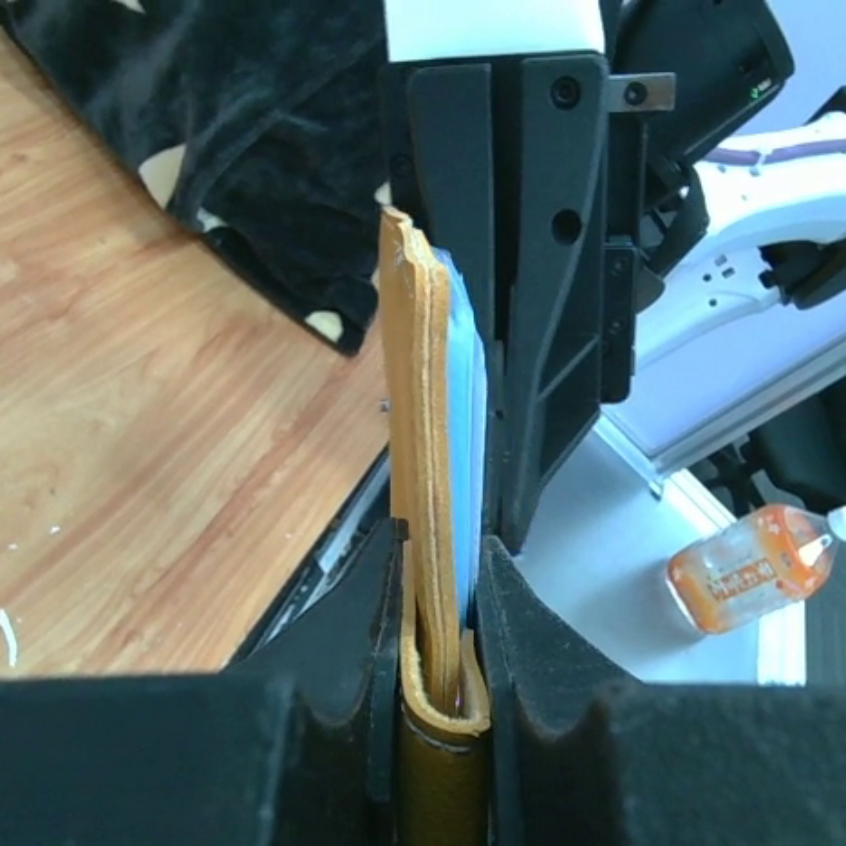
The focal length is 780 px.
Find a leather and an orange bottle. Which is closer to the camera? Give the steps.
Leather: pixel (429, 613), depth ≈ 11.1 cm
Orange bottle: pixel (749, 570), depth ≈ 78.9 cm
Comparison: 11.1 < 78.9
Closer: leather
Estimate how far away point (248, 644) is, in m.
0.534
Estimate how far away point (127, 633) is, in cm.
47.8
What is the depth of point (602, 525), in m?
0.851
